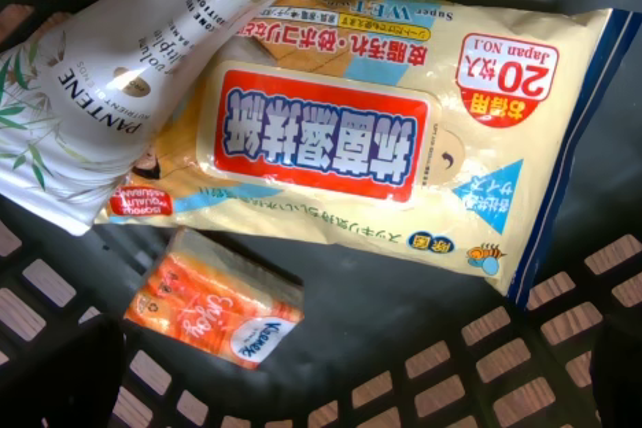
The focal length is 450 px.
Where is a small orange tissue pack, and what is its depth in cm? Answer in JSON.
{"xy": [214, 307], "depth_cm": 21.4}
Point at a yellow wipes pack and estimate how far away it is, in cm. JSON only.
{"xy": [390, 140], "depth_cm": 17.6}
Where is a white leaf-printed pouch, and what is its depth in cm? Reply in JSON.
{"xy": [117, 59], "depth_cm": 13.8}
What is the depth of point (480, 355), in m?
0.22
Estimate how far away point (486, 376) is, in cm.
20.9
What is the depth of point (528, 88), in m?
0.17
